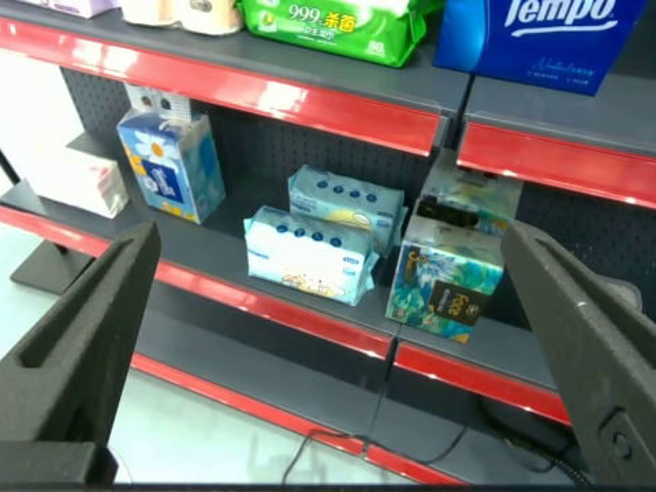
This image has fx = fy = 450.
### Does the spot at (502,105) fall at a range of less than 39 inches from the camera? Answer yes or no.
Yes

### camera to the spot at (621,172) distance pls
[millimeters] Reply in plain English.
The spot at (621,172) lies at roughly 392 millimeters from the camera.

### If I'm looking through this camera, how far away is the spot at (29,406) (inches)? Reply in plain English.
The spot at (29,406) is at a depth of 2.7 inches.

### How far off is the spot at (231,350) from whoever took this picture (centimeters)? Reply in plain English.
Along the camera's viewing axis, the spot at (231,350) is 105.6 centimeters out.

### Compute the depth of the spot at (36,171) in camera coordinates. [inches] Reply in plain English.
The spot at (36,171) appears at a camera distance of 32.8 inches.

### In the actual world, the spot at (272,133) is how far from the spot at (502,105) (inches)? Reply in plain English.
Measured point to point, the spot at (272,133) and the spot at (502,105) are 20.1 inches apart.

